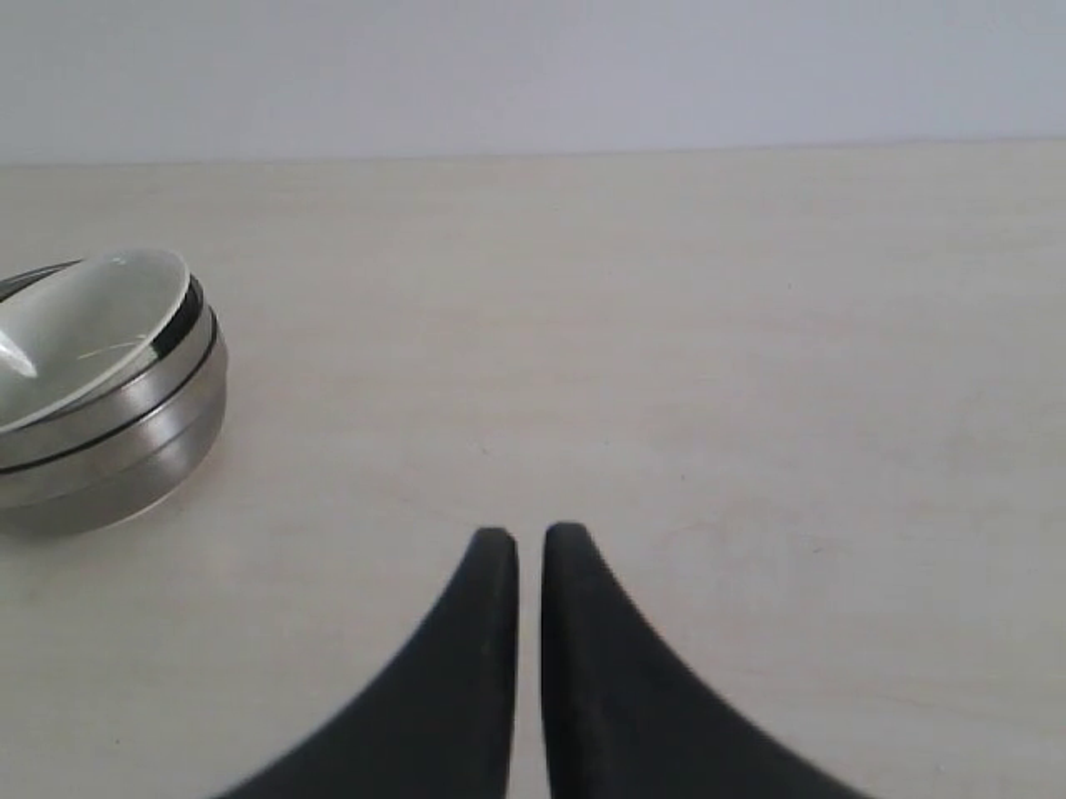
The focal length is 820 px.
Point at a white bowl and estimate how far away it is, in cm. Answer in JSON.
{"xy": [94, 325], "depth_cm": 40.9}
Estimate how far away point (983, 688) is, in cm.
27.8
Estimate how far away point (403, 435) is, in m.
0.405
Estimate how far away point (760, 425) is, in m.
0.390
